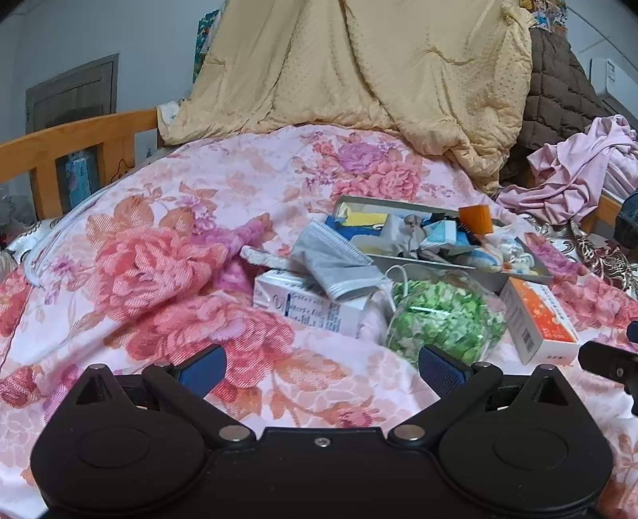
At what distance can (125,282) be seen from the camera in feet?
0.75

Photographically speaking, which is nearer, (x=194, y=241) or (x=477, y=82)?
(x=194, y=241)

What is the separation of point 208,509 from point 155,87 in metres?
1.56

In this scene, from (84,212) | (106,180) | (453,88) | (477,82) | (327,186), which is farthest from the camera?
(453,88)

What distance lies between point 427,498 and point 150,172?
43.8 cm

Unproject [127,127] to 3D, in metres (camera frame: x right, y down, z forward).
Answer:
(-0.428, -0.324, 0.491)

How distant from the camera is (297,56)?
2.508 feet

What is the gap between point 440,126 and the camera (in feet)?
2.27

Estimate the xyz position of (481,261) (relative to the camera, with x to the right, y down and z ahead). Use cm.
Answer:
(20.4, -1.8, 34.5)

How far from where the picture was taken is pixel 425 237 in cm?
38.3

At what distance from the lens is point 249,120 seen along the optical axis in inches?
29.21

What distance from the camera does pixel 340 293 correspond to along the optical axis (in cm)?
25.6

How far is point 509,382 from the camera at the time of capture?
81 mm

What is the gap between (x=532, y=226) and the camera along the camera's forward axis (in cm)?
51.0

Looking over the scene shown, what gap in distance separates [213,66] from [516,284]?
3.798ft

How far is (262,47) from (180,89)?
478mm

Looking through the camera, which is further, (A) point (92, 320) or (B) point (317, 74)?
(B) point (317, 74)

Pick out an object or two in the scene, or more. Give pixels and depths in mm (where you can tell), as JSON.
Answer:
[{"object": "white carton", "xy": [307, 305], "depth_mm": 280}, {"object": "yellow quilt", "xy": [358, 72], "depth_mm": 820}, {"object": "crumpled lilac garment", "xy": [577, 172]}, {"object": "grey face mask", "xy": [338, 258]}, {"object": "wooden bed rail", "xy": [75, 148]}]
